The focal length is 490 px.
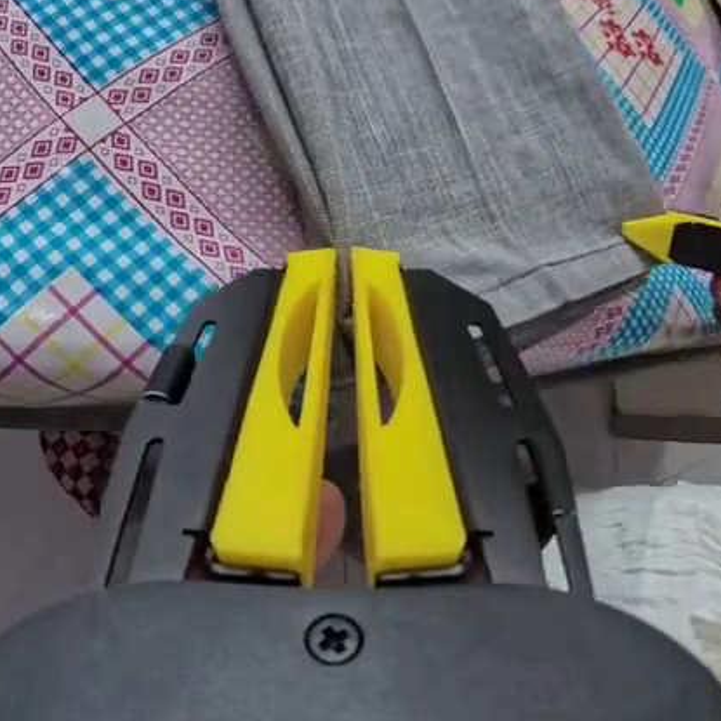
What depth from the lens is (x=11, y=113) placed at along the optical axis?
124 mm

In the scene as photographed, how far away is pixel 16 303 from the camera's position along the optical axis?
0.418ft

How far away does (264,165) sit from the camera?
0.536 ft

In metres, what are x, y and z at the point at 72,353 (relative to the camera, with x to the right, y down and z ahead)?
(-0.090, 0.001, 0.137)

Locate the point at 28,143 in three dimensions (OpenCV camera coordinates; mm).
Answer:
(-112, -67, 128)

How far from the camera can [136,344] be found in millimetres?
144

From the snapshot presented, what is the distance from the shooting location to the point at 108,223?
0.459 ft

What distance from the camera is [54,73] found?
12.9 cm

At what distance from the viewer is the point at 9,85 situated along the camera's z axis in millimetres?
123

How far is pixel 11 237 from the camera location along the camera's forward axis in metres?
0.13

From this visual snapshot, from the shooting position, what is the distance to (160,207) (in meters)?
0.15
